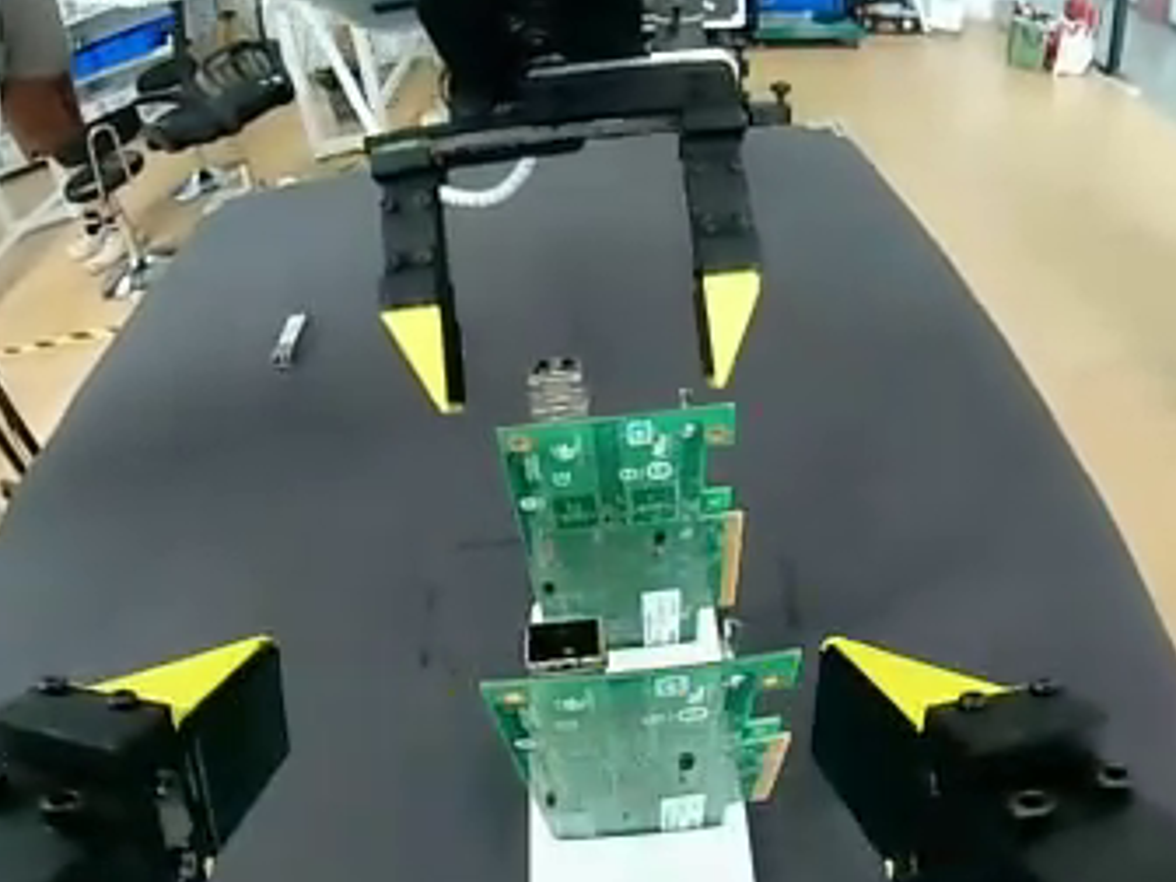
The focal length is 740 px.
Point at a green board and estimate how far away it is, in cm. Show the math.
Position in the image: (617, 512)
Edge pixels: (527, 541), (725, 519)
Size in pixels = sqrt((725 - 527)^2 + (541 - 519)^2) = 199 px
Real size: about 6.1 cm
Depth = focal length * real size / size in pixels = 740 * 6.1 / 199 = 22.7 cm
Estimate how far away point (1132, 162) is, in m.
2.133
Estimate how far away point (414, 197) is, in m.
0.251
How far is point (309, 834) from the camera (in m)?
0.245
